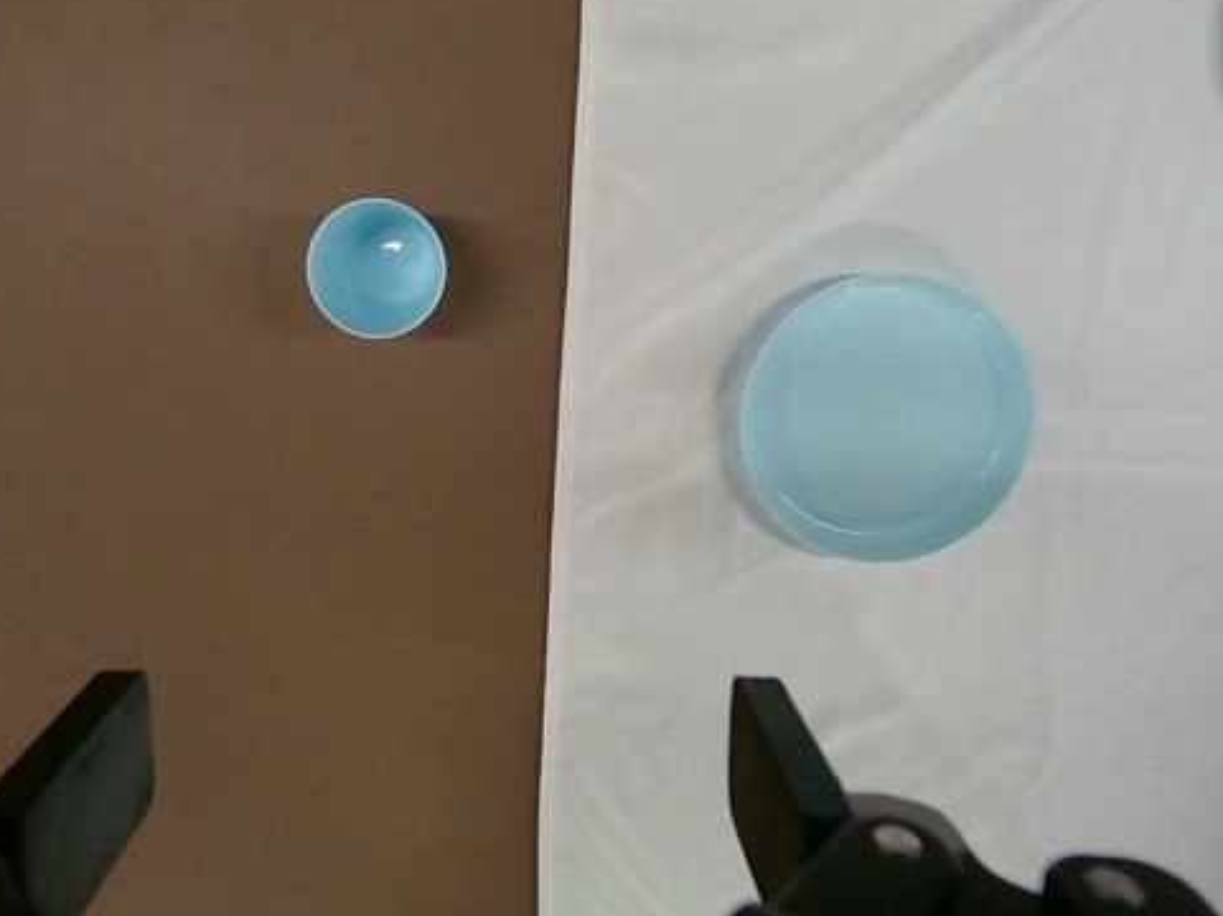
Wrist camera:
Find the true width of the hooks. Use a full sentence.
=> I'd need a view that shows the hooks, and this one doesn't.
Does the blue plate measure wider than 50 cm across? Return a boolean.
=> false
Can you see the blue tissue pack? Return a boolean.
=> false
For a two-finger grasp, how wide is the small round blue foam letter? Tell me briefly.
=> I don't see a small round blue foam letter.
What's the grasp width for the blue cup? Tell me briefly.
=> That'd be about 8.7 cm.
